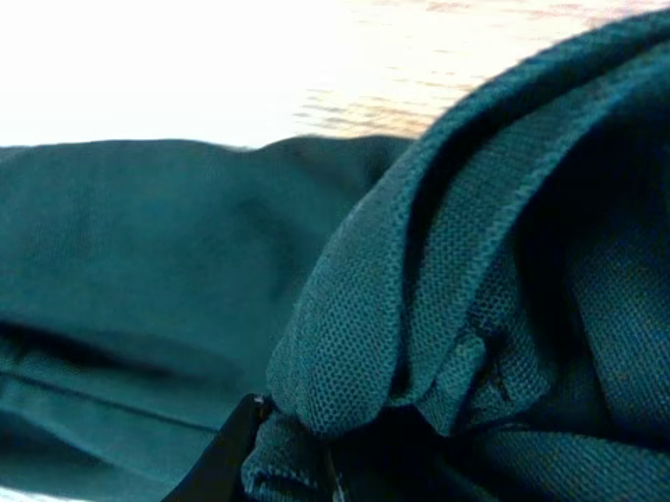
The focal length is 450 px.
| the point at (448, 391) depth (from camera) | 9.5 cm |
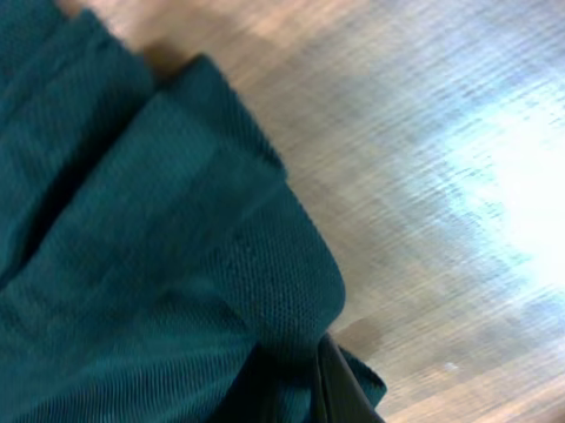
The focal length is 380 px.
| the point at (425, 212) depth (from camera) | 9.0 cm |
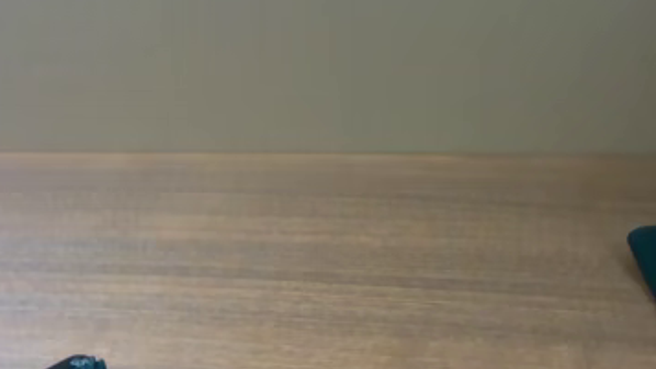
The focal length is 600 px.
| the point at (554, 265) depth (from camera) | 43.1 cm |
